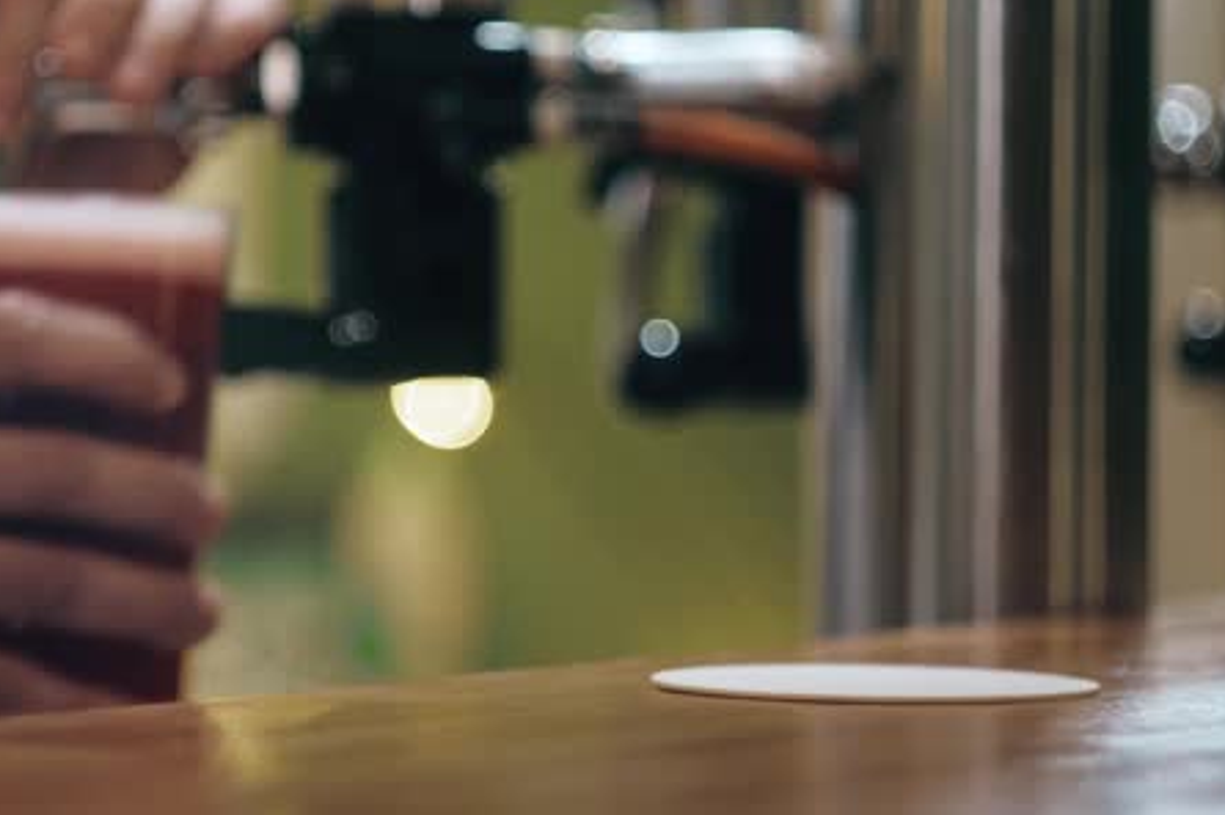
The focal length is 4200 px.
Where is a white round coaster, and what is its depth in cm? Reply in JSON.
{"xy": [874, 686], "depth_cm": 94.1}
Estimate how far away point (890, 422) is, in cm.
134.6
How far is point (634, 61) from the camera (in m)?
1.277
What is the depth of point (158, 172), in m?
1.228
